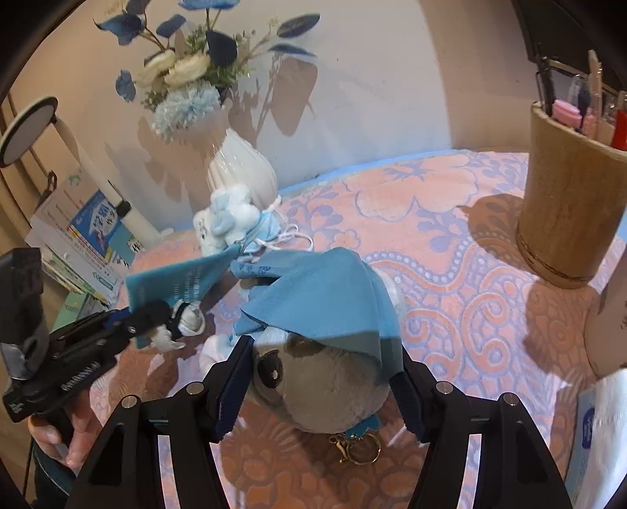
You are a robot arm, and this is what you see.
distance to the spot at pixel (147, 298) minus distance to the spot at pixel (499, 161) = -6.2 centimeters.
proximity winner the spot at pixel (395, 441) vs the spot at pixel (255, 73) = The spot at pixel (395, 441).
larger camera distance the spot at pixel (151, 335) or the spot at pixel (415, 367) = The spot at pixel (151, 335).
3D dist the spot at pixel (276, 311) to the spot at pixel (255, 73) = 33.3 centimeters.
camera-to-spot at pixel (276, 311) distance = 10.9 centimeters.
